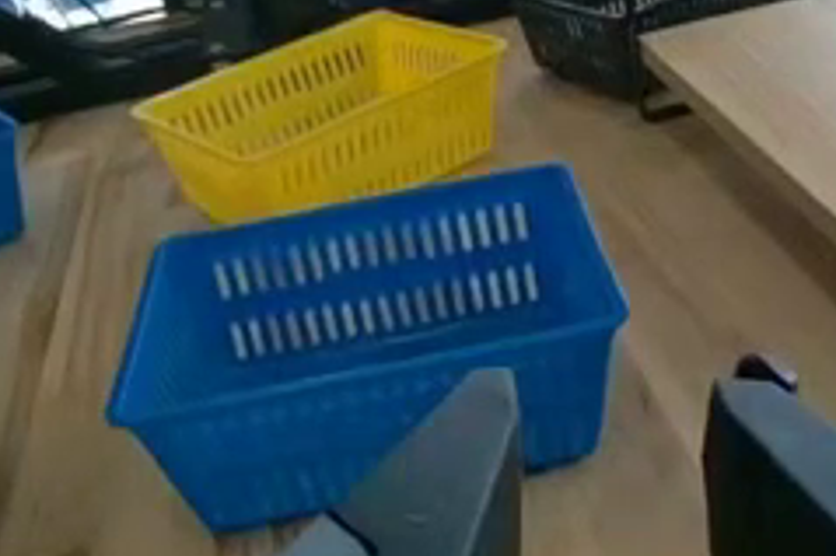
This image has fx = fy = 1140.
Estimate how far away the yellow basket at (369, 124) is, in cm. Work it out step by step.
Actual size ~ 16.3 cm
Opposite edges: (181, 183), (499, 57)
Size in the image = sqrt((499 - 181)**2 + (183 - 57)**2) = 342 px
Depth = focal length * actual size / size in the image = 1140 * 16.3 / 342 = 54.3 cm
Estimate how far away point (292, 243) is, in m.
0.42
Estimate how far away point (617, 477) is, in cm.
35.1
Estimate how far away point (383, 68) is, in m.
0.64
